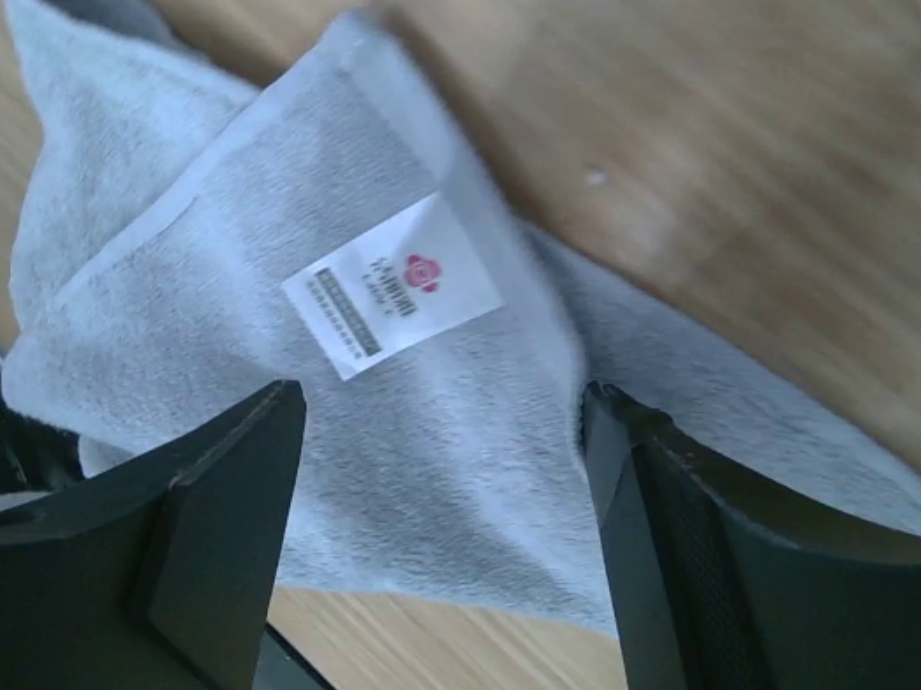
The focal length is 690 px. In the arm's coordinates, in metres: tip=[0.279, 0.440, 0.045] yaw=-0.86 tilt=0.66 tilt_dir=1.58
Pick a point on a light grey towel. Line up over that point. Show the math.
Light grey towel: at (191, 187)
Spot straight below the gripper: (488, 348)
Gap right in the picture ≈ -0.085 m
Gap up in the picture ≈ 0.030 m
Picture right, in the arm's axes = (cos(yaw), sin(yaw)) = (cos(-0.86), sin(-0.86)) = (0.652, -0.758)
Picture up, in the arm's axes = (-sin(yaw), cos(yaw)) = (0.758, 0.652)
Move = gap right · picture right + gap up · picture up = -0.085 · (0.652, -0.758) + 0.030 · (0.758, 0.652) = (-0.033, 0.084) m
Target = tip + move = (0.279, 0.440) + (-0.033, 0.084) = (0.246, 0.524) m
Distance to move = √((-0.033)² + 0.084²) = 0.090 m
Lined up already (within 0.02 m)? 0.090 ≥ 0.02, so no
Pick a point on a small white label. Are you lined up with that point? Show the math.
Small white label: at (402, 284)
Spot straight below the gripper: (488, 348)
Gap right in the picture ≈ -0.023 m
Gap up in the picture ≈ 0.013 m
Picture right, in the arm's axes = (cos(yaw), sin(yaw)) = (cos(-0.86), sin(-0.86)) = (0.652, -0.758)
Picture up, in the arm's axes = (-sin(yaw), cos(yaw)) = (0.758, 0.652)
Move = gap right · picture right + gap up · picture up = -0.023 · (0.652, -0.758) + 0.013 · (0.758, 0.652) = (-0.005, 0.026) m
Target = tip + move = (0.279, 0.440) + (-0.005, 0.026) = (0.274, 0.466) m
Distance to move = √((-0.005)² + 0.026²) = 0.026 m
Lined up (within 0.02 m)? 0.026 ≥ 0.02, so no
